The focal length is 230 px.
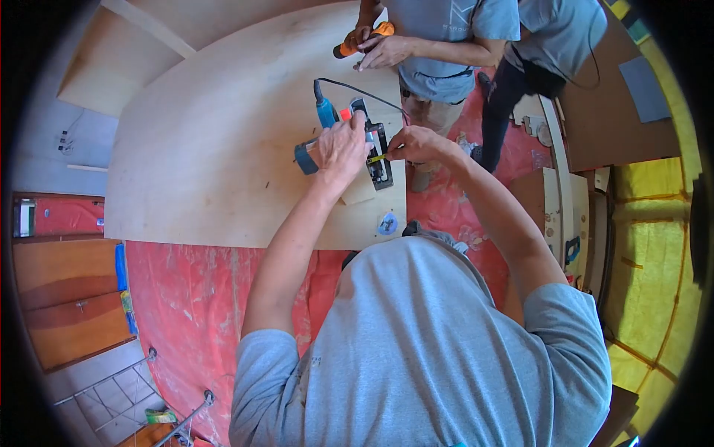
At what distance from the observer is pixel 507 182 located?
4.881 ft

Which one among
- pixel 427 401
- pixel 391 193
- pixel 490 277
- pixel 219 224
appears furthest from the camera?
pixel 490 277

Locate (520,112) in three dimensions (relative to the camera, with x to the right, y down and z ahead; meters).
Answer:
(1.321, -0.972, 1.335)

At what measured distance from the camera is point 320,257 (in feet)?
5.266

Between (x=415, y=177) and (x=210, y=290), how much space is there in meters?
1.941

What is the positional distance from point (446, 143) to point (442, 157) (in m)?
0.036

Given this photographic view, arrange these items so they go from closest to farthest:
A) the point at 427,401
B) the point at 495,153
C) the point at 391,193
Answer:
1. the point at 427,401
2. the point at 391,193
3. the point at 495,153

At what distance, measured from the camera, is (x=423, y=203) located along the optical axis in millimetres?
1487

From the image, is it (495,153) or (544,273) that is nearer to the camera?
(544,273)

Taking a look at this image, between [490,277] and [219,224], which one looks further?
[490,277]

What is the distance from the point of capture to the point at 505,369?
16.4cm

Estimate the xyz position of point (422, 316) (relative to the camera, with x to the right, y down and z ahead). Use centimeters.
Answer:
(8.3, 11.0, 27.4)

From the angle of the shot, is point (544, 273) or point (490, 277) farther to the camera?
point (490, 277)

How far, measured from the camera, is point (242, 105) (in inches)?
31.44

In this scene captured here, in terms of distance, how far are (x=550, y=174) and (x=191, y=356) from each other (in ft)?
11.912

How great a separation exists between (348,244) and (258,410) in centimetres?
57.2

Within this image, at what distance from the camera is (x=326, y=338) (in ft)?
0.914

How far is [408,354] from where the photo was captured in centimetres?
22.7

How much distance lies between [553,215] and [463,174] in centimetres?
112.1

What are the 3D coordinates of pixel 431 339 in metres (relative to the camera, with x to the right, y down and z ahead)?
(0.084, 0.125, 0.235)

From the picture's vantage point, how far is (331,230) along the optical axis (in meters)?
0.724

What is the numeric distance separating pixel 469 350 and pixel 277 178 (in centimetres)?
77.3

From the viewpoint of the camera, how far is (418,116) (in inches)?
39.22
